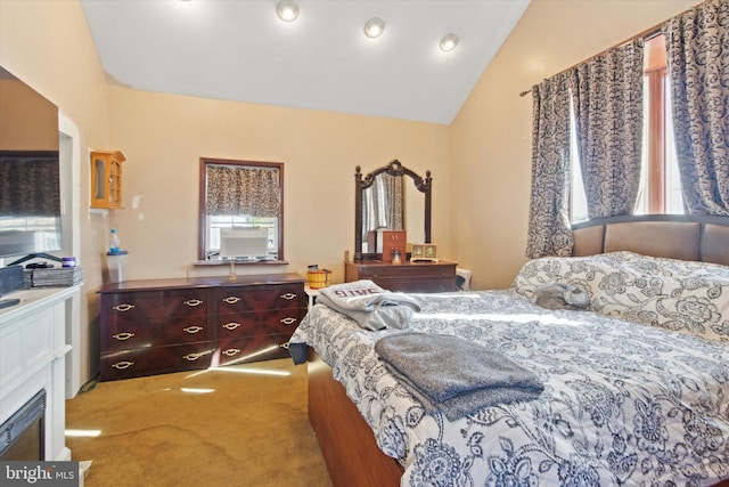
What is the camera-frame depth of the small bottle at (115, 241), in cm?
302.1
